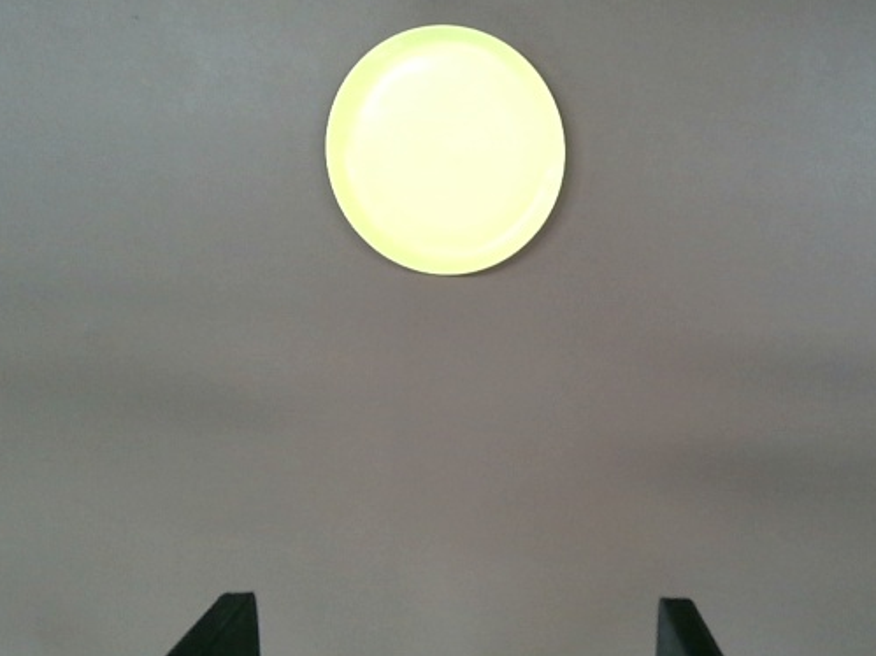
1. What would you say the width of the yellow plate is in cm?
18.5 centimetres.
